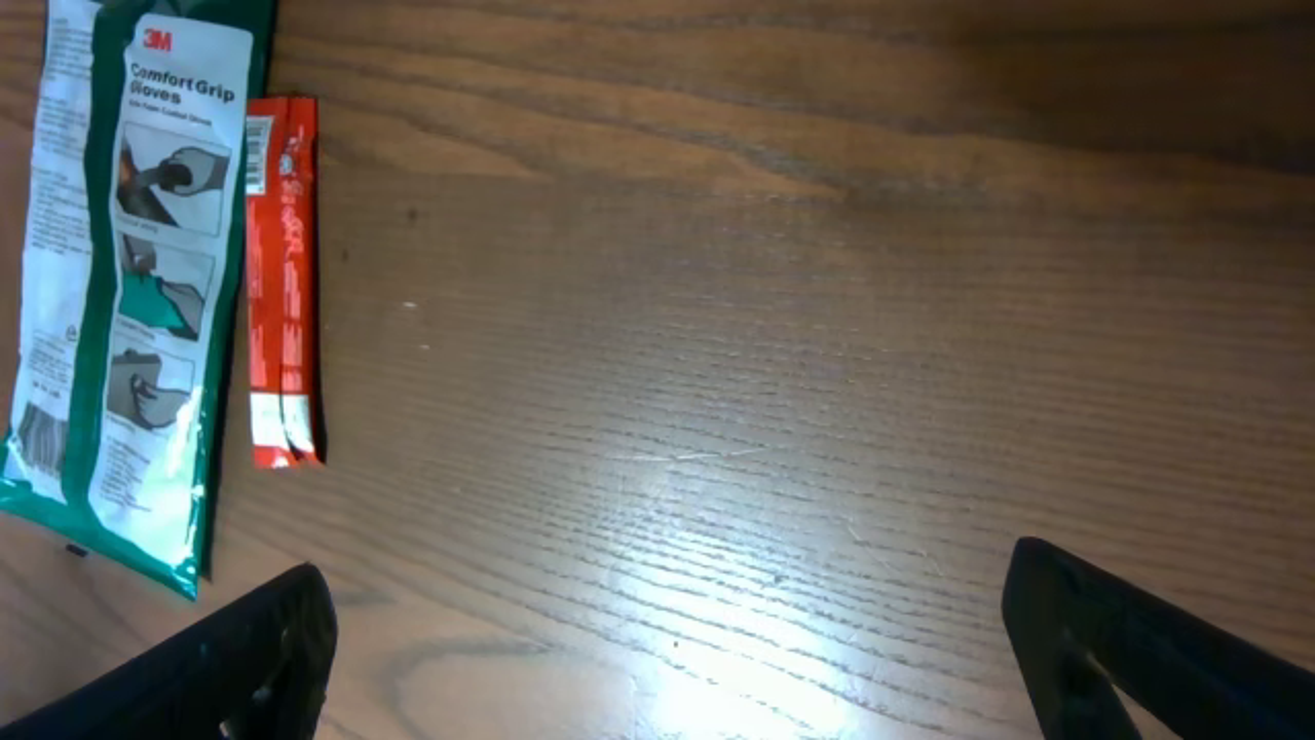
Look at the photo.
Would the slim red stick packet at 280,278 make it through a 7 centimeters-wide passage?
Answer: Yes.
What is the true length of the slim red stick packet at 280,278, not its size in pixels? Use a full sentence.
Answer: The span of the slim red stick packet at 280,278 along its longest direction is 15.6 centimeters.
What's the depth of the green glove packet at 134,270 in this frame? Use a full sentence.
Answer: The estimated depth of the green glove packet at 134,270 from the camera is 29.5 centimeters.
